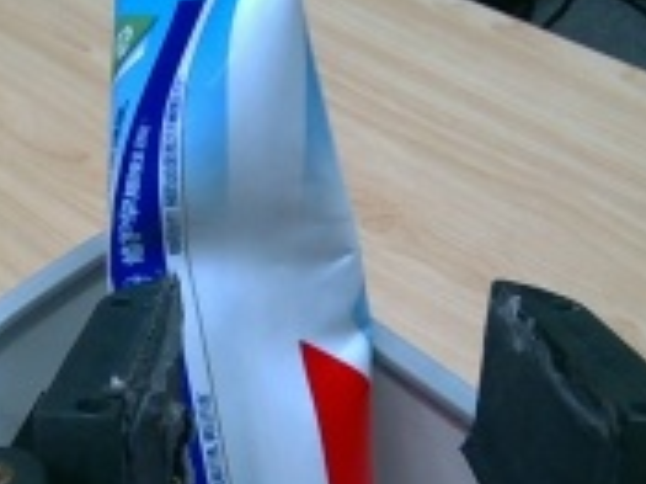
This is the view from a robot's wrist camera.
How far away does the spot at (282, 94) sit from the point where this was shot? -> Estimated at 0.116 m.
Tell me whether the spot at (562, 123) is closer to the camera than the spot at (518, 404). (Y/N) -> N
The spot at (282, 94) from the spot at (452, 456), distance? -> Just about 0.081 m.
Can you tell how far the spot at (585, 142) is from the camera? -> Maybe 0.384 m.
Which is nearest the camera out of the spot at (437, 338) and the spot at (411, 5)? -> The spot at (437, 338) is the nearer one.
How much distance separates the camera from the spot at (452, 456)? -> The depth is 0.156 m.
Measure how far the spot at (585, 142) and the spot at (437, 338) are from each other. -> ~0.140 m
